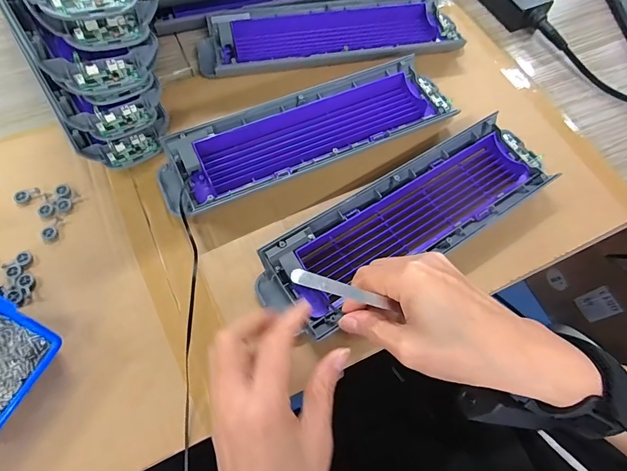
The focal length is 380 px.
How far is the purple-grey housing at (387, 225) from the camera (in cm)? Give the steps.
Endpoints: (263, 306), (514, 135)
Physical span ≈ 26.6 cm
Span in pixels = √((514 − 263)² + (306 − 135)²) = 304 px
Distance = focal length × physical span / span in pixels = 380 × 26.6 / 304 = 33.2 cm
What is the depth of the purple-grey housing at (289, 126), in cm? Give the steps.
Endpoints: (159, 185), (434, 84)
Physical span ≈ 28.1 cm
Span in pixels = √((434 − 159)² + (185 − 84)²) = 293 px
Distance = focal length × physical span / span in pixels = 380 × 28.1 / 293 = 36.4 cm
